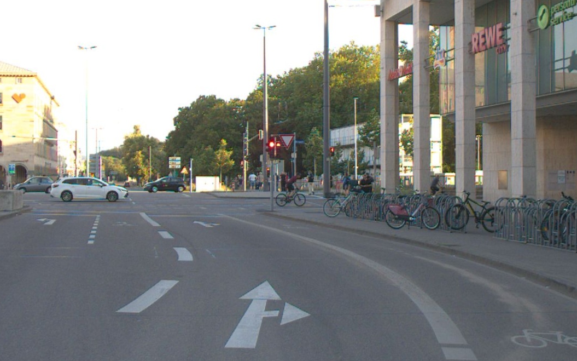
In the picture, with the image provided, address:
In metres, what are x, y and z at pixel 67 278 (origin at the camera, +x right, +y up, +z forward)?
(-3.02, -1.28, 12.05)

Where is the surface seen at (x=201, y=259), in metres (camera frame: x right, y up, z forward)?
(-1.50, -1.30, 15.23)

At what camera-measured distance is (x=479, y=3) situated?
134 feet

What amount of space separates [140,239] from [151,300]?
1029 centimetres

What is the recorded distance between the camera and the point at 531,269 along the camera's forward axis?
13.4 m

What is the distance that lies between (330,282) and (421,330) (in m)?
3.82

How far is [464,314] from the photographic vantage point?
30.6 ft

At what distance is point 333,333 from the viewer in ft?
26.6

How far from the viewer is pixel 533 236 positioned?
19.9 metres

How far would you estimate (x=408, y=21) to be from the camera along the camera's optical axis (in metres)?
45.4

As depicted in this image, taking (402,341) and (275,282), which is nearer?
(402,341)

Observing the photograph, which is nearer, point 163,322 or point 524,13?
point 163,322

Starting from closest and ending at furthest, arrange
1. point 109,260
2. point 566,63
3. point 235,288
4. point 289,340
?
point 289,340 → point 235,288 → point 109,260 → point 566,63

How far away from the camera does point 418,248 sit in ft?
62.2

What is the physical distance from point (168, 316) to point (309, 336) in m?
1.67

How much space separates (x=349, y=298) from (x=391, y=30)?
3602 centimetres

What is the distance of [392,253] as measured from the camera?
17425mm

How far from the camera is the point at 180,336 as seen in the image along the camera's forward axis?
25.4ft

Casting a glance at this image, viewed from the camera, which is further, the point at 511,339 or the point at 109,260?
the point at 109,260

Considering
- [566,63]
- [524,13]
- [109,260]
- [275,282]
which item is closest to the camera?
[275,282]

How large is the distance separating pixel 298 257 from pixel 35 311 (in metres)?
7.44

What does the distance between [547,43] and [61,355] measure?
31.3 meters

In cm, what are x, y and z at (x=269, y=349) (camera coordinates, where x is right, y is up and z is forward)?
(-16, -136, 749)
